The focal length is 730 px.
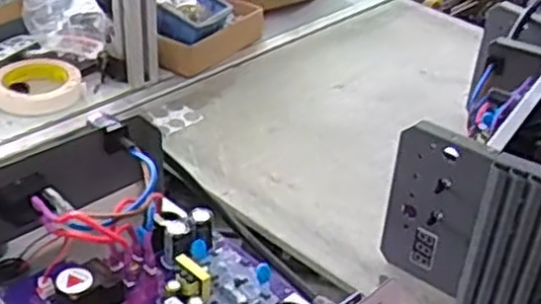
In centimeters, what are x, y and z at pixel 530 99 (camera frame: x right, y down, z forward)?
(22.8, -4.6, 65.2)

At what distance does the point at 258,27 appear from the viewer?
1.034 m

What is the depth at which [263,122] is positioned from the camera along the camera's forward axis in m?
0.871

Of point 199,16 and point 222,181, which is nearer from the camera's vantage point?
point 222,181

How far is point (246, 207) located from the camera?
0.733 m

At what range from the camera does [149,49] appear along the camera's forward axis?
891mm

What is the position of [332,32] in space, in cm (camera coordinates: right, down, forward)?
(9.0, -17.5, 107.0)

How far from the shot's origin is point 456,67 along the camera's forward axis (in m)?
0.978

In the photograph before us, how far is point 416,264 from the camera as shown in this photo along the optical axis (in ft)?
2.155

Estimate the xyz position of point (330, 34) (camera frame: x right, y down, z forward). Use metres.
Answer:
(0.087, -0.172, 1.067)

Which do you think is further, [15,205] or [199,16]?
[199,16]

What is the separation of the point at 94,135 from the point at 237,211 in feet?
0.853

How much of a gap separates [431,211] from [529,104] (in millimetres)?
127

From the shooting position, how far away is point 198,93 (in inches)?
35.93

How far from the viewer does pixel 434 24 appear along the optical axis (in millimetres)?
1142

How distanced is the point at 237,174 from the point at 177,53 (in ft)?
0.715

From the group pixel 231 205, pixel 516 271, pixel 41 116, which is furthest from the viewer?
pixel 41 116

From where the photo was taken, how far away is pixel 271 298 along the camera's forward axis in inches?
17.28

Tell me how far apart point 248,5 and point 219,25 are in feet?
0.311

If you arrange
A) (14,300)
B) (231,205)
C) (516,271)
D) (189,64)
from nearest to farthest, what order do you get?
(14,300) < (516,271) < (231,205) < (189,64)

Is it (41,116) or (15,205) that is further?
(41,116)

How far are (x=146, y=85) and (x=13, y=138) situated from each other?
7.45 inches

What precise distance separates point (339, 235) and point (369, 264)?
48 millimetres
